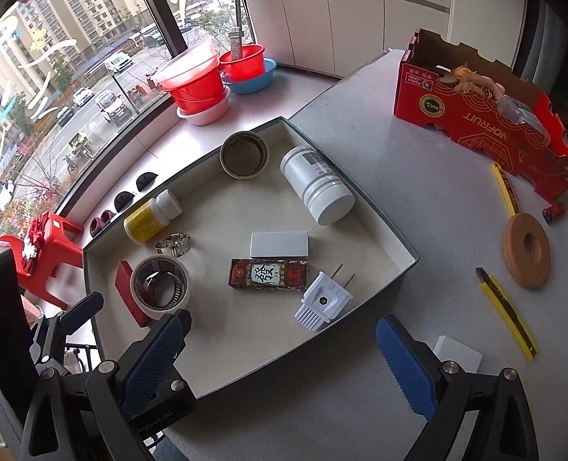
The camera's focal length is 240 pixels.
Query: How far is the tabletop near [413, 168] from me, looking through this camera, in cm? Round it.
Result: It's about 24 centimeters away.
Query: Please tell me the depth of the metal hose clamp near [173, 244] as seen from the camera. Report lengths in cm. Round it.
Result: The camera is 22 centimeters from the metal hose clamp near [173, 244].
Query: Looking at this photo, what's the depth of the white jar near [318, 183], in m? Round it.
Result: Looks like 0.19 meters.
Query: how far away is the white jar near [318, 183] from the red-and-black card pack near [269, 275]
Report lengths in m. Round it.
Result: Roughly 0.08 meters.
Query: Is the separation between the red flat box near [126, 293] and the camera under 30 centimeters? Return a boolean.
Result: True
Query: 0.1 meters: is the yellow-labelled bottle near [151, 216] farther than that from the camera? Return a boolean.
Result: True
